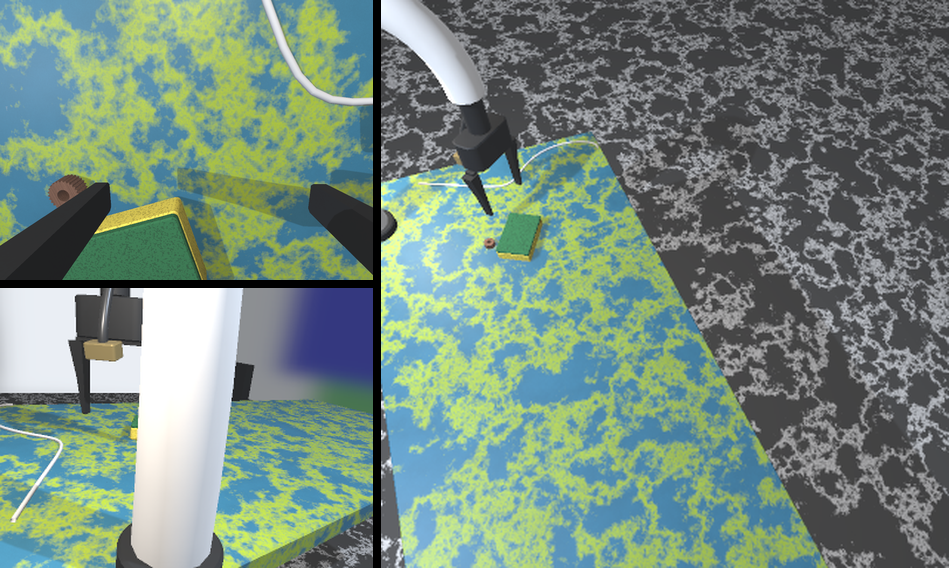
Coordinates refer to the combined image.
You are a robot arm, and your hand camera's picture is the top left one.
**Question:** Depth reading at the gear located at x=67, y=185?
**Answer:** 5.8 inches

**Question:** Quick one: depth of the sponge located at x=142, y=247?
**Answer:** 5.3 inches

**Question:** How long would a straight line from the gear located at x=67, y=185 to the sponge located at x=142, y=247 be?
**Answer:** 2.7 inches

